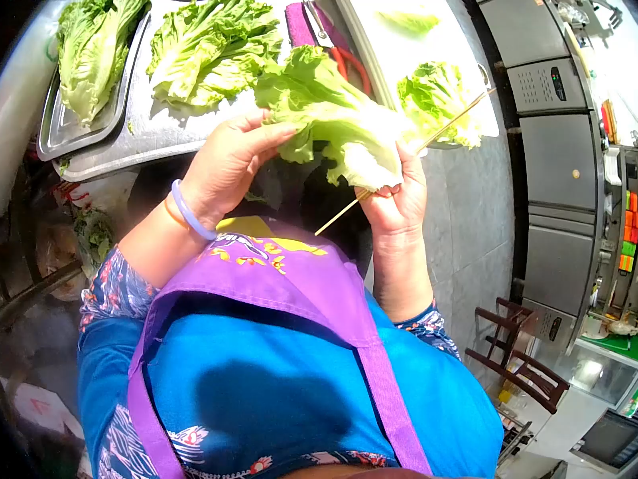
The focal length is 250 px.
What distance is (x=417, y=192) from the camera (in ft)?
0.811

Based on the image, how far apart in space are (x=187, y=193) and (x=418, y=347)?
0.858 ft

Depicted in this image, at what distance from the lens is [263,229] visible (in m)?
0.418

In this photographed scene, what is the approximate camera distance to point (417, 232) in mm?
268

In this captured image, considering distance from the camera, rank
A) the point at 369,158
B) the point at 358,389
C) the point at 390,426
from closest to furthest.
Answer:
the point at 390,426
the point at 358,389
the point at 369,158

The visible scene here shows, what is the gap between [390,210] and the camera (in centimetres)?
25.7

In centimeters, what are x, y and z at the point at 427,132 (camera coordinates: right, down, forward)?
(14.9, -15.1, 29.5)

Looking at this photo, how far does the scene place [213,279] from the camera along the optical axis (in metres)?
0.150

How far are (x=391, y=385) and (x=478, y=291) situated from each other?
5.788 ft

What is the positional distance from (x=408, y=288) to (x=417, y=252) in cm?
5.2

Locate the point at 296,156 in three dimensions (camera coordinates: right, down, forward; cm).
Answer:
(-2.4, -8.5, 24.1)

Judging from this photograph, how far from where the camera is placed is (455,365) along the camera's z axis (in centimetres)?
19.4

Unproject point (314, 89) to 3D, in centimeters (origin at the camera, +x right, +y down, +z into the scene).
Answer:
(-0.7, -14.8, 21.0)

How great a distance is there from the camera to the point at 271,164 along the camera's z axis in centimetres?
87.7

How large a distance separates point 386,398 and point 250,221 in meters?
0.348

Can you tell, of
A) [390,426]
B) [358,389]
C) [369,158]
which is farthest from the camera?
[369,158]

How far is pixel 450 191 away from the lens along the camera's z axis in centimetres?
120.0

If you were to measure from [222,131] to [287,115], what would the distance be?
0.064 meters

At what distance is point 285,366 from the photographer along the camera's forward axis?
0.522ft

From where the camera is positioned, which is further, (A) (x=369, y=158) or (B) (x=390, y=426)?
(A) (x=369, y=158)

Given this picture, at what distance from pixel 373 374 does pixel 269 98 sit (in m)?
0.262
